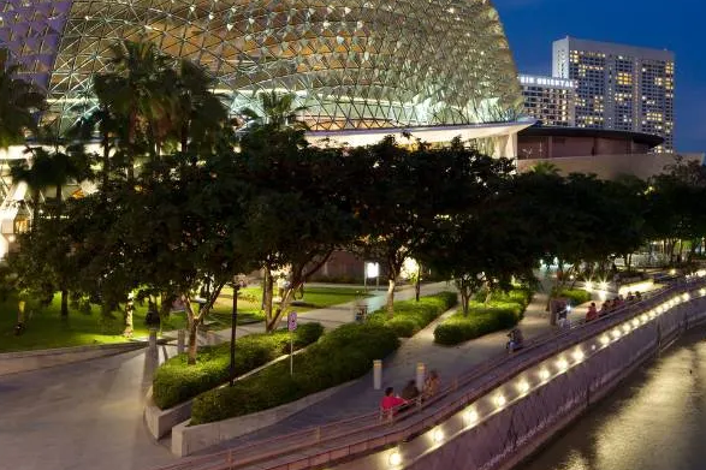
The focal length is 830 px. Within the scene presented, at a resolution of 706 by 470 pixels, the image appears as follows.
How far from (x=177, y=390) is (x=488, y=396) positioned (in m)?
8.16

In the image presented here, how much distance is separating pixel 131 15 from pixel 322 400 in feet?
148

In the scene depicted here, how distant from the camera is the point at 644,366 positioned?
3836cm

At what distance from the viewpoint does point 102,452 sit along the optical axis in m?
20.1

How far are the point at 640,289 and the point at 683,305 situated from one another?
4480mm

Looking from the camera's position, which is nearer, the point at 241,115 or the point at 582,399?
the point at 582,399

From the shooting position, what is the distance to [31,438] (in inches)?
840

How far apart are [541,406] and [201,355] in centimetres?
1081

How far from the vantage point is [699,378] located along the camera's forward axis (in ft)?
117

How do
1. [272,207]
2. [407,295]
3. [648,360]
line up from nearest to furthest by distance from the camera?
1. [272,207]
2. [648,360]
3. [407,295]

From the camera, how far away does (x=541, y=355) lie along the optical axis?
2570 cm

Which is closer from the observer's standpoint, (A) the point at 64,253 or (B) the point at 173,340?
(A) the point at 64,253

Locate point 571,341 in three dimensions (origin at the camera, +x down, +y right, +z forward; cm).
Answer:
(379, 775, 2878)

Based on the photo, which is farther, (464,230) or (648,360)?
(648,360)

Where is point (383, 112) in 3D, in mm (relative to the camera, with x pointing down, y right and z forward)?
(-9550, 2373, 64004)

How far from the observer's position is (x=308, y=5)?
63785 mm

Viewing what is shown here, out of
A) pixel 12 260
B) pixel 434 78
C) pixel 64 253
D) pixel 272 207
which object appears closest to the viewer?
pixel 272 207

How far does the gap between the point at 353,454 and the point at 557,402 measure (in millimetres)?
12343

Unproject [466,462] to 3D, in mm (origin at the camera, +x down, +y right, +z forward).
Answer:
(5641, 2827, 20583)

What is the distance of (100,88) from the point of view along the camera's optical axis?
36.0 m

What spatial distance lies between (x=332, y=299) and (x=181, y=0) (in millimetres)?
27186

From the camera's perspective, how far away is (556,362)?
87.7 feet

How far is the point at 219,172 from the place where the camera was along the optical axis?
84.9 ft
